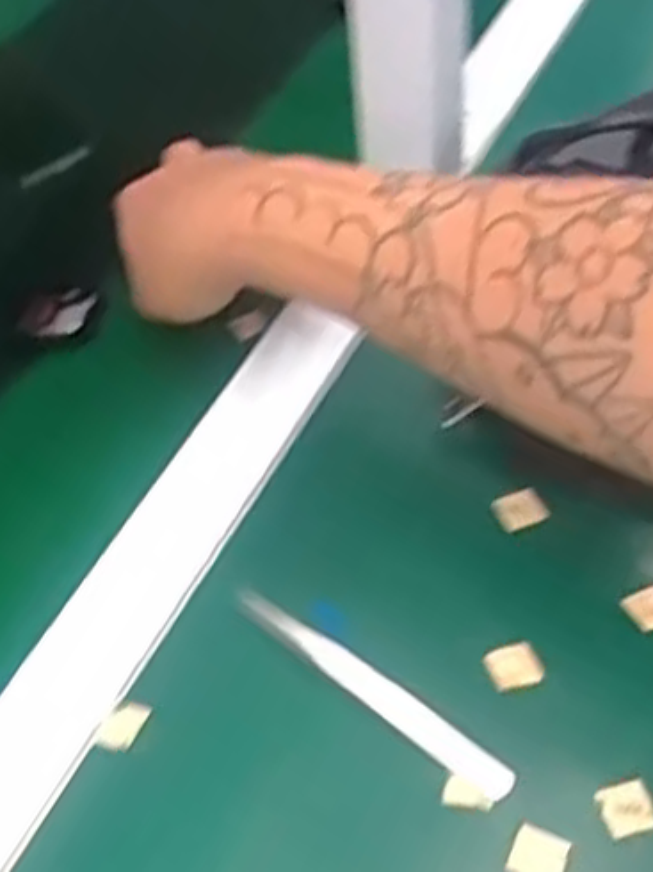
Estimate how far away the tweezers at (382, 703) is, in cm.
38.6
